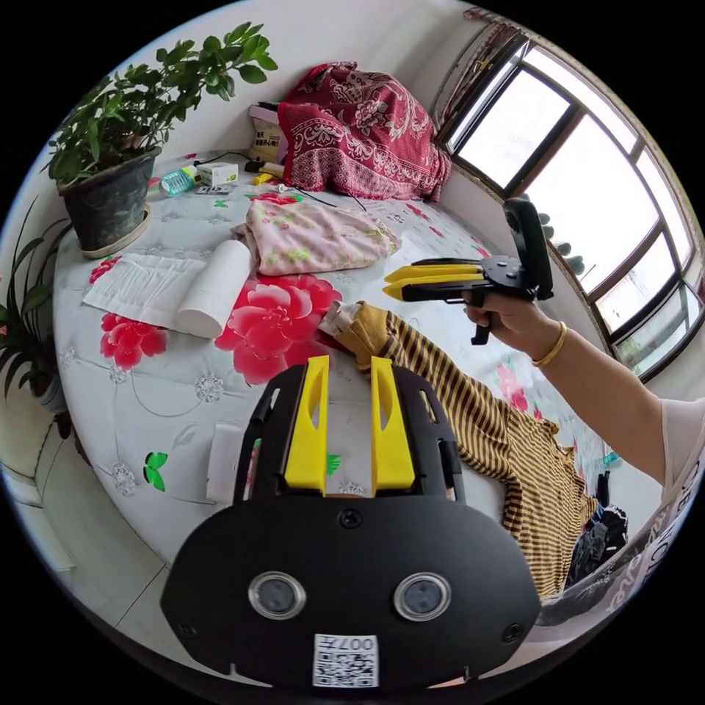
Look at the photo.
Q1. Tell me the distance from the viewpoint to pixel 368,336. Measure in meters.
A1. Close to 0.231 m.

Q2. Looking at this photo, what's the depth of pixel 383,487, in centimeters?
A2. I'd estimate 6.0 cm.

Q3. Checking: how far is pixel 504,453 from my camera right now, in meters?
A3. 0.263 m.

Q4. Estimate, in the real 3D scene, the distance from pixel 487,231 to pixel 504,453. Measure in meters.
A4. Just about 1.504 m.

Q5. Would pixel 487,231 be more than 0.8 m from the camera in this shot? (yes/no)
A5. yes

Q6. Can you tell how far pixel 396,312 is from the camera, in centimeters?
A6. Depth: 33.6 cm.

